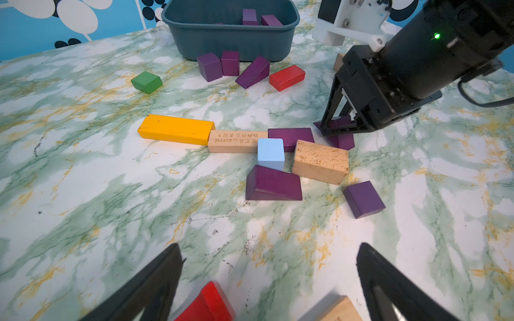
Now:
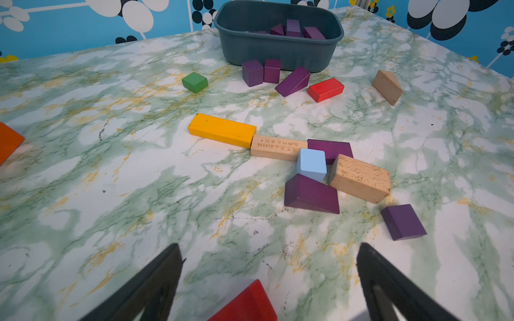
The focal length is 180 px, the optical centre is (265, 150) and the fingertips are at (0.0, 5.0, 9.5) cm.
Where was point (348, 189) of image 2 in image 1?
[310, 174]
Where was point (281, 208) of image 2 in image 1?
[242, 203]
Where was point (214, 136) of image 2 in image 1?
[167, 136]
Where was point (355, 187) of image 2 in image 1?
[315, 171]
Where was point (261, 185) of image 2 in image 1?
[221, 182]
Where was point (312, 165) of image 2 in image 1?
[269, 155]
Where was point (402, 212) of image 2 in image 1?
[362, 189]
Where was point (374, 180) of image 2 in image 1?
[332, 162]
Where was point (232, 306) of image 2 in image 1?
[187, 313]
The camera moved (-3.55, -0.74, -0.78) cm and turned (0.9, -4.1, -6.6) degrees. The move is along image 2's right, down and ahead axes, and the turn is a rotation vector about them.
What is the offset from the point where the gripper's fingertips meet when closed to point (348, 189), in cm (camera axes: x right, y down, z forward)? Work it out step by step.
Match in image 1: (310, 174)
Lens distortion: small
Corrected for the turn = (310, 174) rotated by (-0.9, 4.1, 6.6) degrees = (321, 183)
Shift in x = 321 - 348 = -27 px
Pixels from centre = 321 - 265 = 56 px
Depth = (focal length * move right - pixels from centre * move ahead) / shift = (180 * (-3.55) - 56 * (-0.78)) / (-27) = (-639 - (-43.68)) / (-27) = -595.32 / (-27) = 22.0 cm
Right of the camera ~ 10.1 cm
Down from the camera ~ 4.5 cm
Offset = (right, down, depth) - fingertips = (10.1, 4.5, 22.0) - (0.0, 5.0, 9.5) = (10.1, -0.5, 12.5) cm
Between the fingers? no
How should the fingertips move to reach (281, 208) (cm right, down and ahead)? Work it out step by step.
Match in image 1: (242, 203)
Lens distortion: small
Corrected for the turn = (242, 203) rotated by (-0.9, 4.1, 6.6) degrees = (249, 203)
Shift in x = 249 - 281 = -32 px
Pixels from centre = 249 - 265 = -16 px
Depth = (focal length * move right - pixels from centre * move ahead) / shift = (180 * (-3.55) - (-16) * (-0.78)) / (-32) = (-639 - 12.48) / (-32) = -651.48 / (-32) = 20.4 cm
Right of the camera ~ 1.8 cm
Down from the camera ~ 6.2 cm
Offset = (right, down, depth) - fingertips = (1.8, 6.2, 20.4) - (0.0, 5.0, 9.5) = (1.8, 1.2, 10.9) cm
Between the fingers? no
